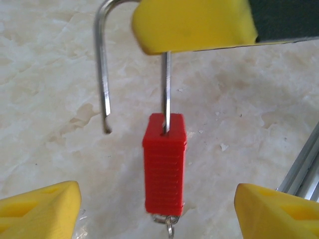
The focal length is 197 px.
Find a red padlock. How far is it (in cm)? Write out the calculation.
Position in the image: (165, 164)
Edges: (144, 163), (184, 165)
Size in the image = √((184 − 144)² + (165 − 163)²) = 40 px
Actual size ≈ 2.0 cm
Distance from the camera = focal length × actual size / size in the image = 197 × 2.0 / 40 = 9.8 cm
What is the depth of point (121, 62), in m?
0.330
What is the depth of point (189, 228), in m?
0.250
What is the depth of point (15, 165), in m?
0.239
